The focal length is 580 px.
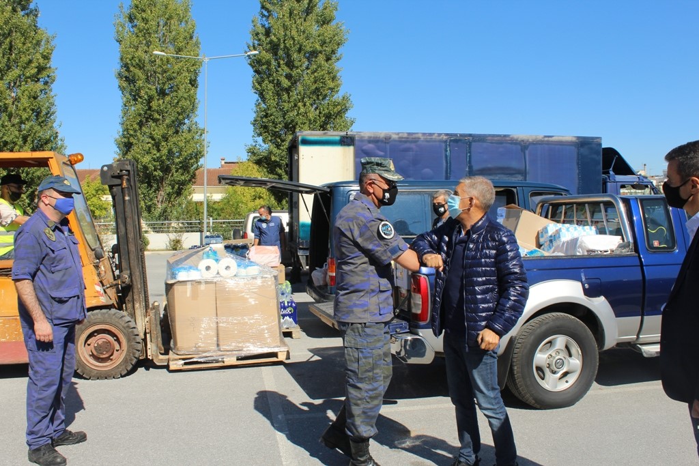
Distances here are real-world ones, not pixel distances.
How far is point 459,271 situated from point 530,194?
5812 millimetres

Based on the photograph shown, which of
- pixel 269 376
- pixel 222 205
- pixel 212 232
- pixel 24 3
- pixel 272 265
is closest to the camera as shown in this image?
pixel 269 376

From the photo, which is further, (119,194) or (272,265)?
(272,265)

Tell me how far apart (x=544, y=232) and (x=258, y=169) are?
23.0 m

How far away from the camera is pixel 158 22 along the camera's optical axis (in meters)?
29.0

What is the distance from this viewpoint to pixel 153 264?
64.3ft

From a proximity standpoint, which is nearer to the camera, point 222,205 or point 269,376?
point 269,376

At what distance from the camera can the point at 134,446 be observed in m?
4.21

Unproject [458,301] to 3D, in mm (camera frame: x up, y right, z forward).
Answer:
(-422, 667, 3525)

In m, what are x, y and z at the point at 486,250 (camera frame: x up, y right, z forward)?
(-0.11, 0.81, 3.42)

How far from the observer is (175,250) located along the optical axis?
26.2 meters

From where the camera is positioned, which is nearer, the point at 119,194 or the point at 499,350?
the point at 499,350

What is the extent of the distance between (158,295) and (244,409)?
297 inches

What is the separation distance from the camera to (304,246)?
11219mm

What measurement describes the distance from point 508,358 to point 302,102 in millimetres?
22795

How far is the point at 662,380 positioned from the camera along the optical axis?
8.82 ft

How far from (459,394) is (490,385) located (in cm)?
28

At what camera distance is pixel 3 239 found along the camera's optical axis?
5.76 metres

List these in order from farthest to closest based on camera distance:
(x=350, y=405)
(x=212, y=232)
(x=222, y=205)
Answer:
(x=222, y=205), (x=212, y=232), (x=350, y=405)

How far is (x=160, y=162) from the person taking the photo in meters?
28.7

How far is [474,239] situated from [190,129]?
27.9 metres

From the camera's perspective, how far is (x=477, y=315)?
134 inches

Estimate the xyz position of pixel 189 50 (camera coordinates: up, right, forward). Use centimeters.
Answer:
(931, -815, 2931)
